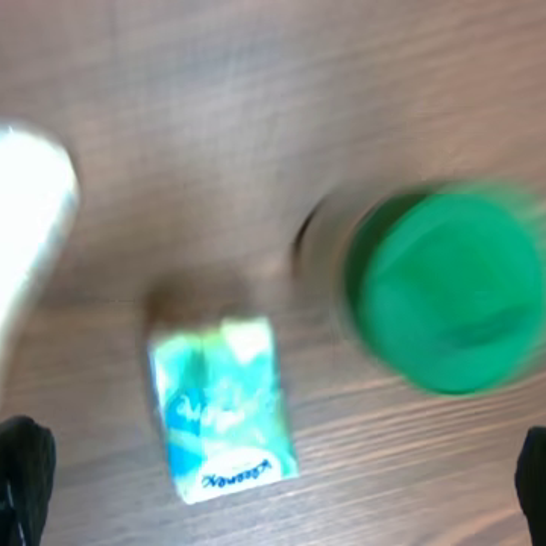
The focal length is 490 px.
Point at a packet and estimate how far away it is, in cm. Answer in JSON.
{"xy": [211, 363], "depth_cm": 19.7}
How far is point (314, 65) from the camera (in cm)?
21.9
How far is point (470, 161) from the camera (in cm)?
24.1
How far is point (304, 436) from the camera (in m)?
0.243
